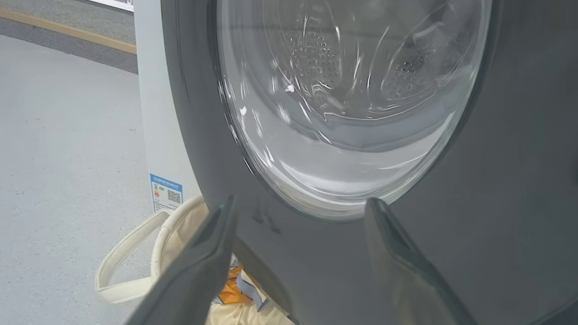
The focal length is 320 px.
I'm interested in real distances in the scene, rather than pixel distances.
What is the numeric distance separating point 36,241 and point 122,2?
1089 millimetres

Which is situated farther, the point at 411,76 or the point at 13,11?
the point at 13,11

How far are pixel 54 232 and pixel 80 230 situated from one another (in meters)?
0.043

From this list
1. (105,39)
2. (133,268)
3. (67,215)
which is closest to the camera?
(133,268)

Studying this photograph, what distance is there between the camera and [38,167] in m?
0.765

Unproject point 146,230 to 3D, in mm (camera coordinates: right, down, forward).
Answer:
(-209, 100, 478)

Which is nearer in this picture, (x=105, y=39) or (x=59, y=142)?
(x=59, y=142)

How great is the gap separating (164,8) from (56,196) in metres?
0.529

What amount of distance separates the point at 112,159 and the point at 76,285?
371mm

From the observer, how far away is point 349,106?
44.7 cm

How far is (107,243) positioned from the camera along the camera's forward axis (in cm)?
62.7

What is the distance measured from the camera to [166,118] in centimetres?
50.8

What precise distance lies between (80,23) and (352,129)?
50.96 inches

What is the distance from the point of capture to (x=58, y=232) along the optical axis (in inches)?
24.68

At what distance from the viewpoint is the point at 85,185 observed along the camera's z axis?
29.36 inches

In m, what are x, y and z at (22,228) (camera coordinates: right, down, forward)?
(-0.510, 0.127, 0.623)

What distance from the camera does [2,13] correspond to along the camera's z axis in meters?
1.258

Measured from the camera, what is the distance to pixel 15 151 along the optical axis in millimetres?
798

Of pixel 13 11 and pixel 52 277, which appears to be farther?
pixel 13 11

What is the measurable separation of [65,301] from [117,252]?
0.172 m

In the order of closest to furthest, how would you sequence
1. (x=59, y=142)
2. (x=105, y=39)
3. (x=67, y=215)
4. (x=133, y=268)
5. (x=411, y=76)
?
(x=411, y=76) < (x=133, y=268) < (x=67, y=215) < (x=59, y=142) < (x=105, y=39)

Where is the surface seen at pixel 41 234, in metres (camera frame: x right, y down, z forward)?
(-0.470, 0.138, 0.618)

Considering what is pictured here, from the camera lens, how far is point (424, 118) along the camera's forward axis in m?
0.403
